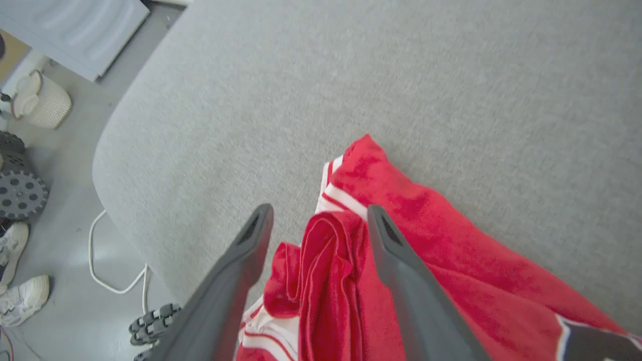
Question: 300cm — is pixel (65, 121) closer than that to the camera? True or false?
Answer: true

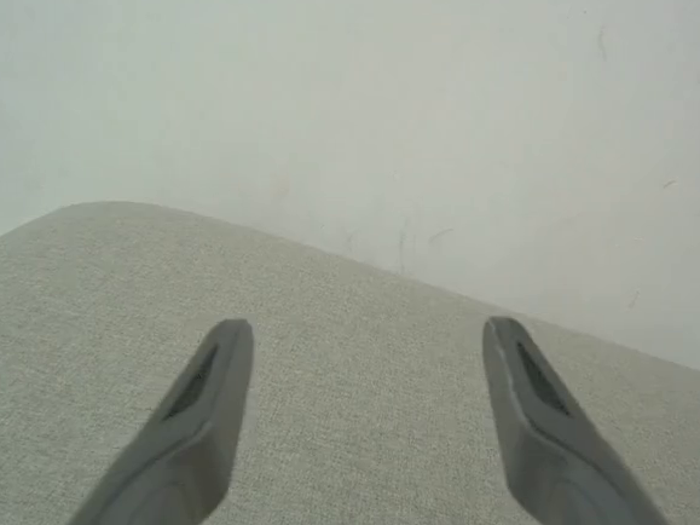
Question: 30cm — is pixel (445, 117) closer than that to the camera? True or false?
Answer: false

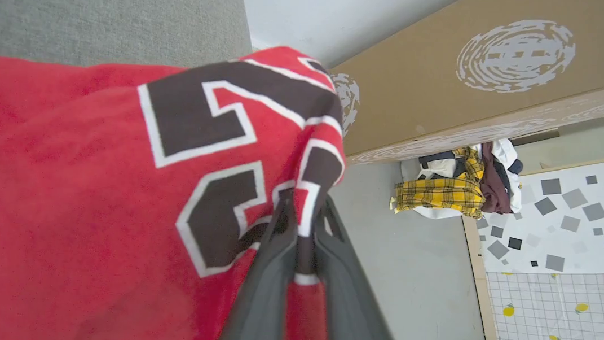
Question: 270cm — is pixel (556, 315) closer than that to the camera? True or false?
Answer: true

